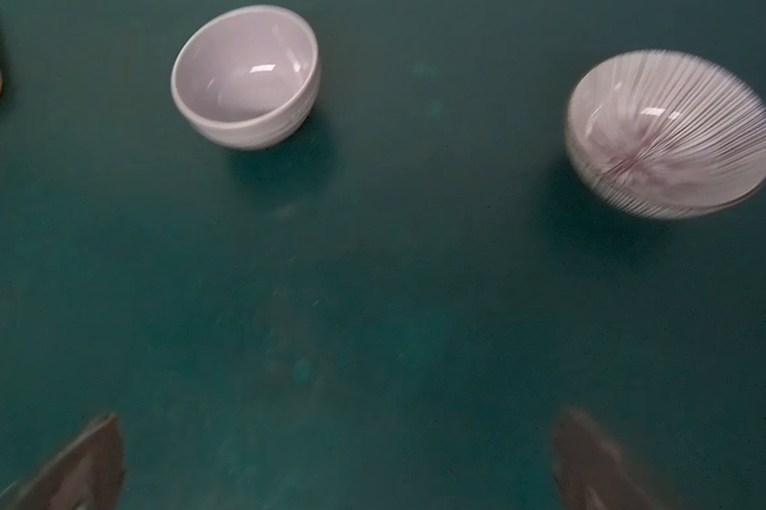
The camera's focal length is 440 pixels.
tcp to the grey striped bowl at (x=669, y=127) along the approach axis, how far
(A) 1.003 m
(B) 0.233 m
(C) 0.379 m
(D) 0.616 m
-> B
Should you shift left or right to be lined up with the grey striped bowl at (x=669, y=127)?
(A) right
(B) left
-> A
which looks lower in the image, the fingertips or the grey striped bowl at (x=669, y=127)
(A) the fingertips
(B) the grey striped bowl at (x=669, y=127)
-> A
